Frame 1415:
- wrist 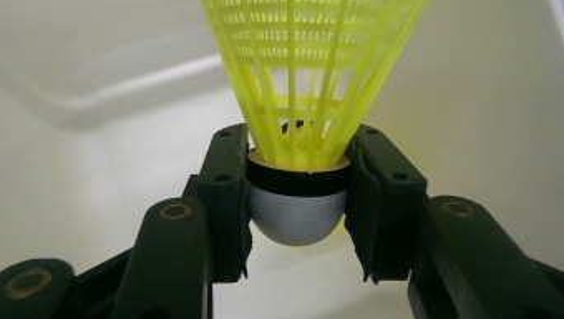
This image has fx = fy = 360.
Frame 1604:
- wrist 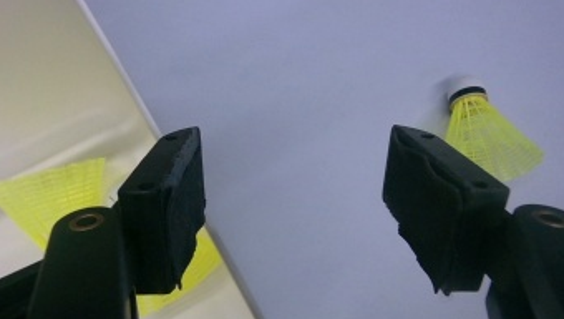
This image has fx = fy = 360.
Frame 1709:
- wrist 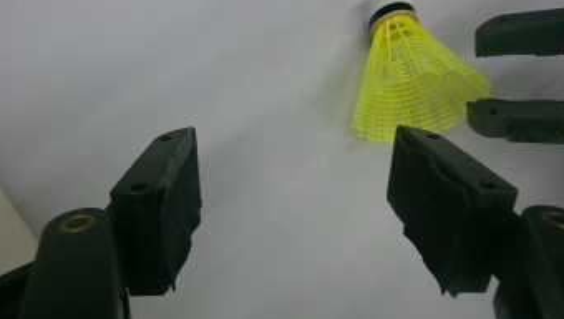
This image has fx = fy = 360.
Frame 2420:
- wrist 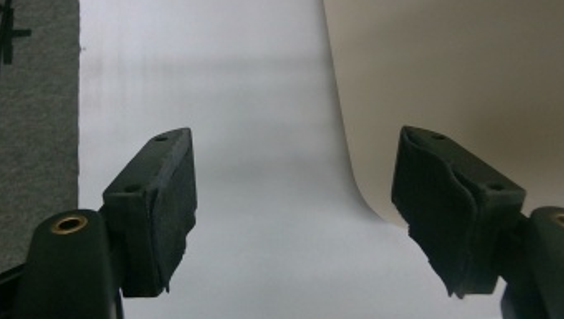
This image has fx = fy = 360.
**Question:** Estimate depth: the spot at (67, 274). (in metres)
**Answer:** 0.059 metres

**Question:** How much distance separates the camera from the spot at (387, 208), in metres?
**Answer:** 0.177 metres

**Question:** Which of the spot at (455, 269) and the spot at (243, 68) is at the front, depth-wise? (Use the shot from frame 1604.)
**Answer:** the spot at (455, 269)

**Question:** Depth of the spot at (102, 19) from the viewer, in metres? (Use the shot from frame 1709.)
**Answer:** 0.199 metres

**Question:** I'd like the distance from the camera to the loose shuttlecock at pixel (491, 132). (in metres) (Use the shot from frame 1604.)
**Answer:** 0.252 metres

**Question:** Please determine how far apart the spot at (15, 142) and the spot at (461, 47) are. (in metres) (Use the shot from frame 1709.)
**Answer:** 0.265 metres

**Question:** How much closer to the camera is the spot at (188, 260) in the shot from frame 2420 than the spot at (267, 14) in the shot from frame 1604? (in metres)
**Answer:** 0.128 metres

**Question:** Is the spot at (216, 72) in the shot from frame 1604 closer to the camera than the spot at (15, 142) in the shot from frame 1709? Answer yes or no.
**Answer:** no

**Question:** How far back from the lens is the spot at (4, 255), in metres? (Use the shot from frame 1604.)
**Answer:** 0.225 metres

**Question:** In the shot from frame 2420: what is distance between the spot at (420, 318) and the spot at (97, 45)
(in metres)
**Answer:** 0.214 metres

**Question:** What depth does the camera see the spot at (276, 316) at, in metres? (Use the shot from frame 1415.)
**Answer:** 0.214 metres

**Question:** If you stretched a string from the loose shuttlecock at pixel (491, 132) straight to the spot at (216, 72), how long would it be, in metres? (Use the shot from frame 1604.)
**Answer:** 0.203 metres

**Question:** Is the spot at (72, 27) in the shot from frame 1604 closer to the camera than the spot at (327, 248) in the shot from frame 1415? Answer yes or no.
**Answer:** no

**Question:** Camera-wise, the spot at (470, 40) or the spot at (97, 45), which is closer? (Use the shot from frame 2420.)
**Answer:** the spot at (97, 45)

